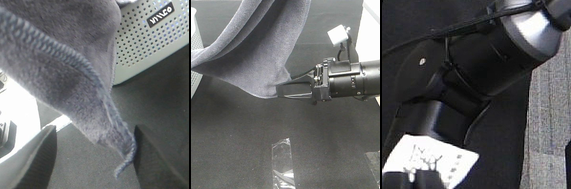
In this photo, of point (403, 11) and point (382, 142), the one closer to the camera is point (382, 142).
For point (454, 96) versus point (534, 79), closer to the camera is point (454, 96).
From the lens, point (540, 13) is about 14 inches away.
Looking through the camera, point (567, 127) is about 60 inches away.
